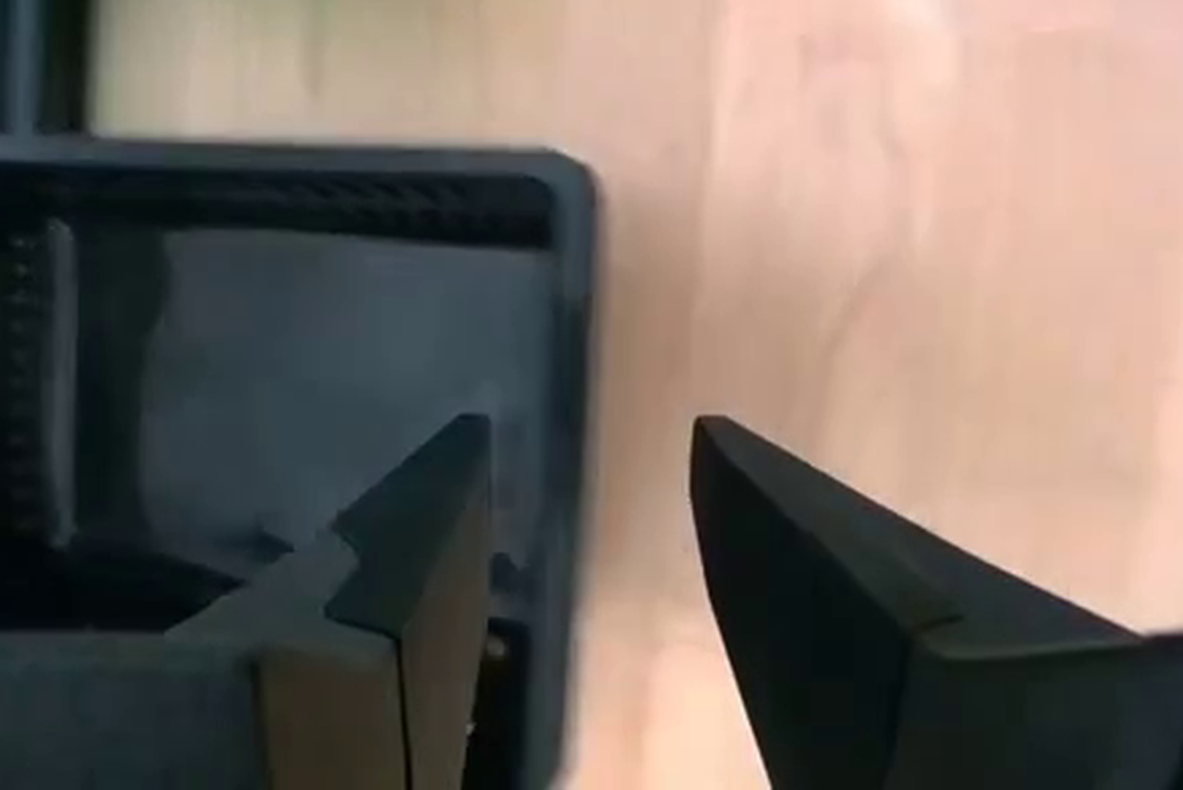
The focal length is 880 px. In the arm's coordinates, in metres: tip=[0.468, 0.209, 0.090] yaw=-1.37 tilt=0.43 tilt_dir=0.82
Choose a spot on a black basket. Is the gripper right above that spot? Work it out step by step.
Black basket: pixel (187, 384)
Where the gripper would land: (662, 401)
Error right in the picture ~ -0.111 m
Error up in the picture ~ 0.003 m
Picture right, in the arm's axes = (cos(yaw), sin(yaw)) = (cos(-1.37), sin(-1.37)) = (0.199, -0.980)
Picture up, in the arm's axes = (-sin(yaw), cos(yaw)) = (0.980, 0.199)
Move = error right * picture right + error up * picture up = -0.111 * (0.199, -0.980) + 0.003 * (0.980, 0.199) = (-0.019, 0.109) m
New position = tip + move = (0.468, 0.209) + (-0.019, 0.109) = (0.449, 0.318) m
Length of the move = sqrt((-0.019)**2 + 0.109**2) = 0.111 m
Lined up (within 0.02 m)? 0.111 >= 0.02, so no
